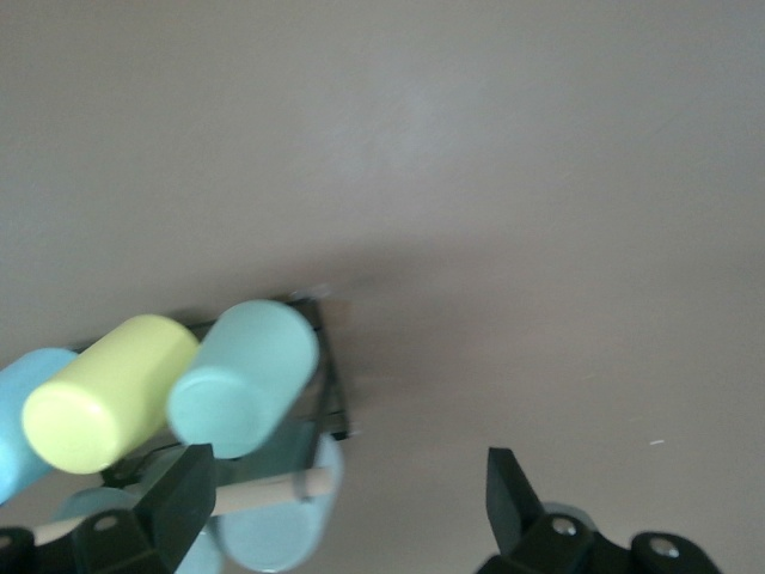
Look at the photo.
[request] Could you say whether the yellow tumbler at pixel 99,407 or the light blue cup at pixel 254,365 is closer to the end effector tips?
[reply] the light blue cup
